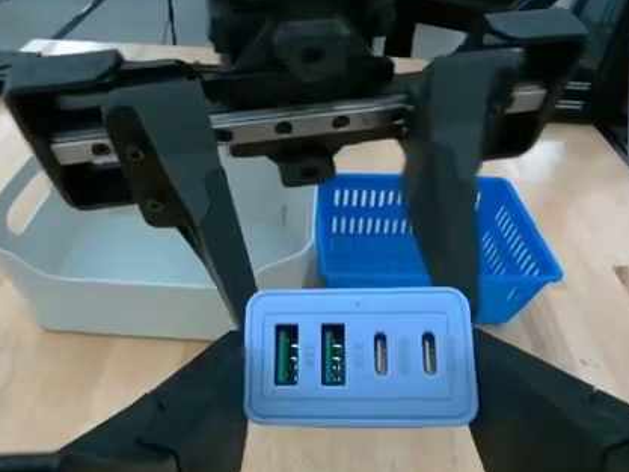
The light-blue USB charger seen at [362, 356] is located 0.015 m from the end effector's fingertips.
